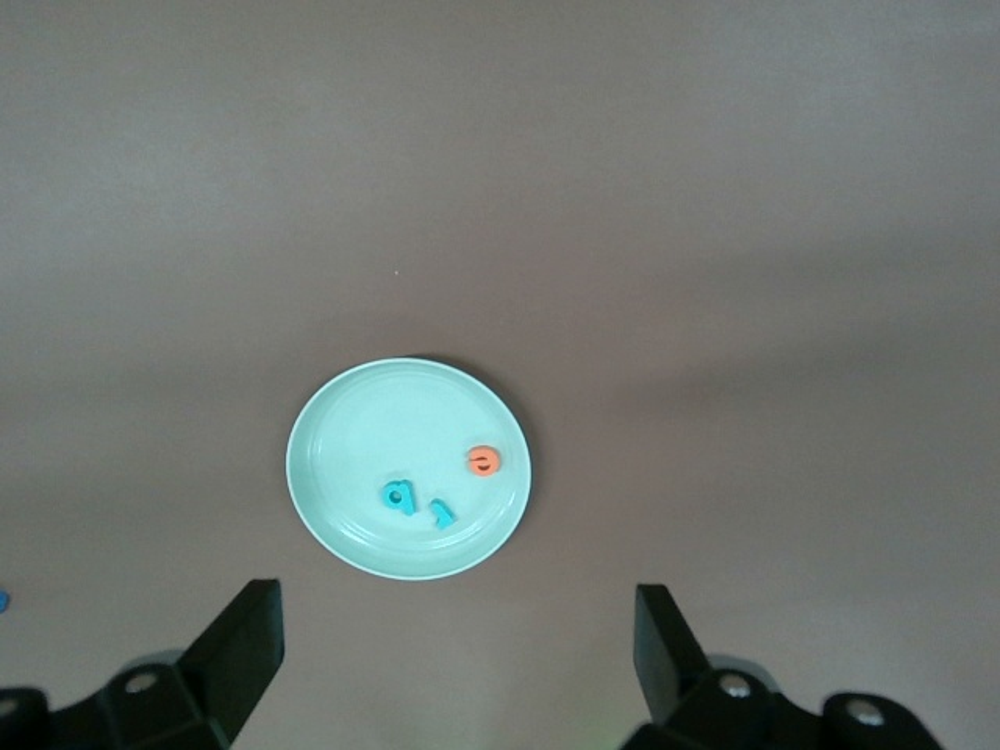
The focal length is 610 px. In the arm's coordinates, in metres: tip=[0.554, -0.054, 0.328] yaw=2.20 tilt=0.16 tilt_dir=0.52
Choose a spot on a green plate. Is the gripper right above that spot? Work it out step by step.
Green plate: at (360, 446)
Going straight down, the gripper lands at: (492, 340)
Gap right in the picture: about -0.112 m
Gap up in the picture: about -0.088 m
Picture right, in the arm's axes = (cos(yaw), sin(yaw)) = (cos(2.20), sin(2.20)) = (-0.589, 0.808)
Picture up, in the arm's axes = (-sin(yaw), cos(yaw)) = (-0.808, -0.589)
Move = gap right * picture right + gap up * picture up = -0.112 * (-0.589, 0.808) + (-0.088) * (-0.808, -0.589) = (0.137, -0.039) m
New position = tip + move = (0.554, -0.054) + (0.137, -0.039) = (0.691, -0.093) m
Length of the move = sqrt(0.137^2 + (-0.039)^2) = 0.142 m
Lined up (within 0.02 m)? 0.142 >= 0.02, so no
